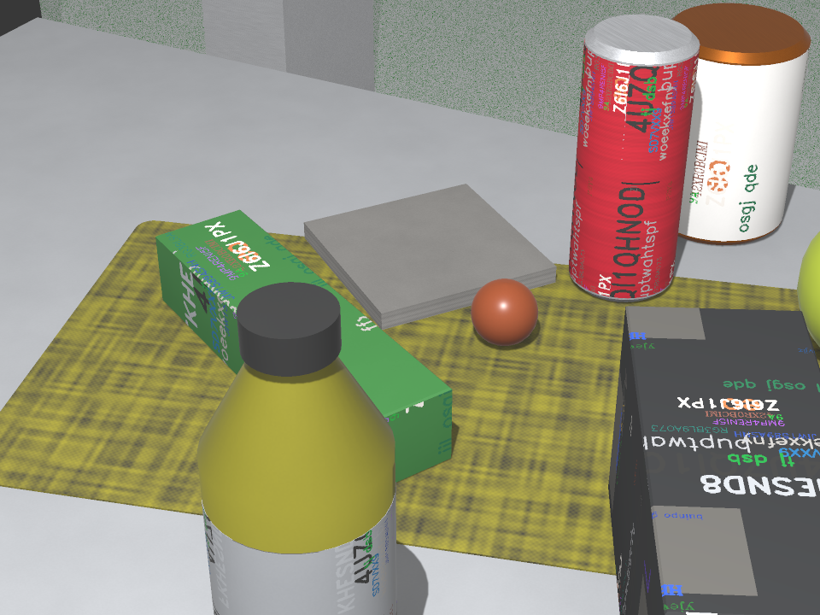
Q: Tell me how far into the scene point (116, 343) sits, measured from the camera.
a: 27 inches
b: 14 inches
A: a: 27 inches
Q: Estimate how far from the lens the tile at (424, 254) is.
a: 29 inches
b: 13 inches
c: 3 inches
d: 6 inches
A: a: 29 inches
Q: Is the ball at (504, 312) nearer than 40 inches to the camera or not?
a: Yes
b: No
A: a: Yes
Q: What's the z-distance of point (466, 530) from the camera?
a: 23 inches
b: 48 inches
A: a: 23 inches
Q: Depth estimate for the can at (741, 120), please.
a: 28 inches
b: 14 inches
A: a: 28 inches
